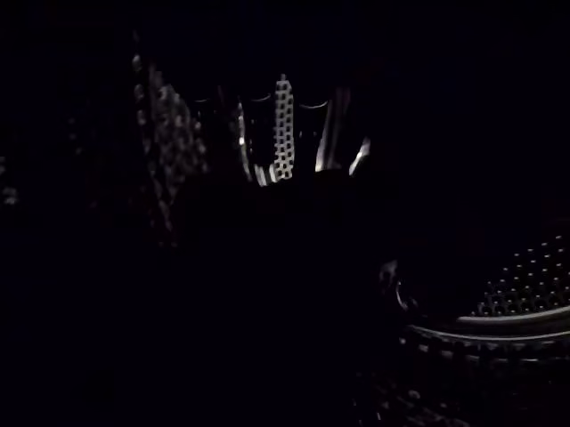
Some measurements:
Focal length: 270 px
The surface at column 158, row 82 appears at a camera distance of 23.8cm.
